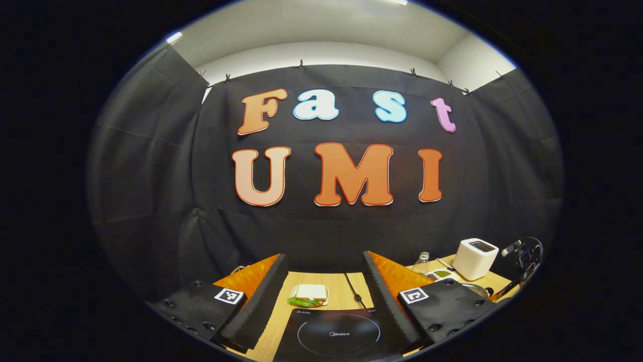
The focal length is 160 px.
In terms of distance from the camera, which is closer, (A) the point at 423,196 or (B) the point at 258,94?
(A) the point at 423,196

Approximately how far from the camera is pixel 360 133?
0.675 metres

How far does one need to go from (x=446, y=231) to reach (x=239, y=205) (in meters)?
1.081

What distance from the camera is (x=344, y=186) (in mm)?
662

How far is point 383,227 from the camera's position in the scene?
646 millimetres

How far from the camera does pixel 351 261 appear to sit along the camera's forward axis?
650mm

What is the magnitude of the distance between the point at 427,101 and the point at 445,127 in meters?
0.218

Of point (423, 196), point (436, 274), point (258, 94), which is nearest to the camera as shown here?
point (436, 274)

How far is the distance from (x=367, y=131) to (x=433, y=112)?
18.55 inches

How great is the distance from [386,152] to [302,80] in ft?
2.251

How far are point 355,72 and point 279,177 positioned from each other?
0.857 meters

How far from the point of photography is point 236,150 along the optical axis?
0.713m

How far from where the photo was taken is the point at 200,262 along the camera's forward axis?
51.4 cm

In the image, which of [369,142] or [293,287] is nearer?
[293,287]

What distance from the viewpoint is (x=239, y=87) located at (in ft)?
2.647

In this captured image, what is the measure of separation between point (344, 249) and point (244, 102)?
3.500 feet

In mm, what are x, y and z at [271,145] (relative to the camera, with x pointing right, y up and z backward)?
(-233, 196, -700)

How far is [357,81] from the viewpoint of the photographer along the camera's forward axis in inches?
28.74

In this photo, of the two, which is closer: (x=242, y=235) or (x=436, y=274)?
(x=436, y=274)

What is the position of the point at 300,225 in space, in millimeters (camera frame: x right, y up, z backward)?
(-94, -216, -676)

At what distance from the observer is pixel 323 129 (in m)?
0.692

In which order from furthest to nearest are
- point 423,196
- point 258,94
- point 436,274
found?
point 258,94, point 423,196, point 436,274

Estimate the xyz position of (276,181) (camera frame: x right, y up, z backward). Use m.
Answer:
(-0.196, 0.003, -0.678)
